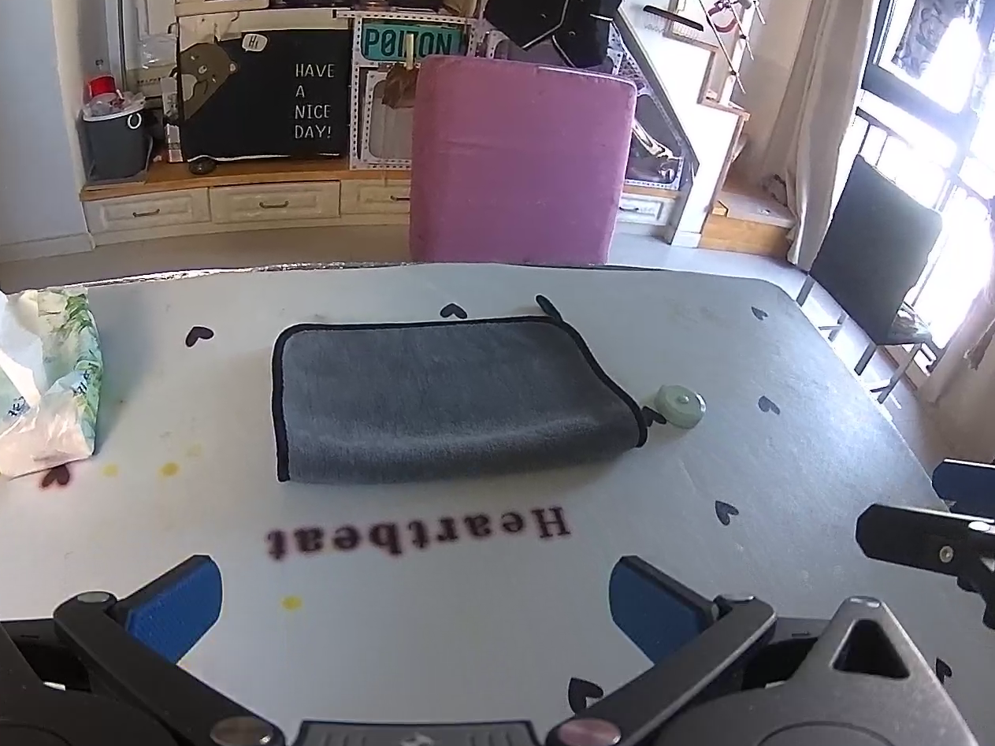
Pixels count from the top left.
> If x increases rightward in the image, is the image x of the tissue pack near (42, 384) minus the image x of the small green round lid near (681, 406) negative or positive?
negative
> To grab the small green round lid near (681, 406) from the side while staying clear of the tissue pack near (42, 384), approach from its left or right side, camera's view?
right
